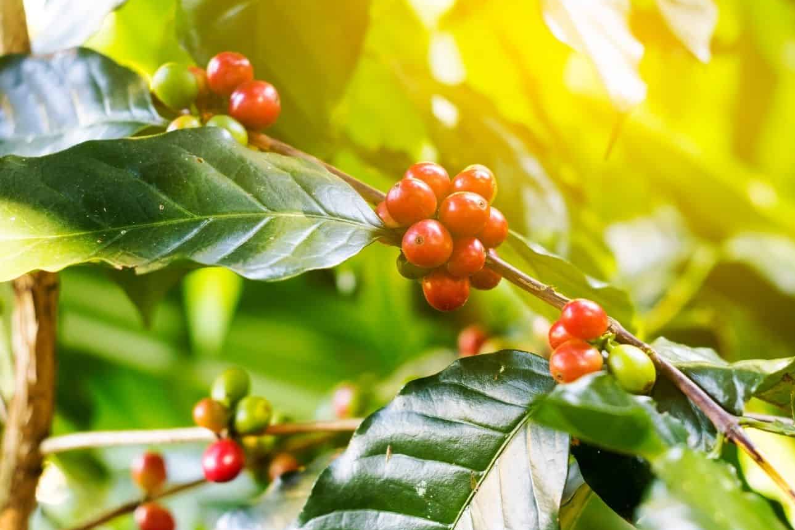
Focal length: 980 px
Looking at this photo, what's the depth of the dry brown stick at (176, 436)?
338 millimetres
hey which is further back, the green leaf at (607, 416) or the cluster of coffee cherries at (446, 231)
the cluster of coffee cherries
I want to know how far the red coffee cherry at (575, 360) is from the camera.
251 millimetres
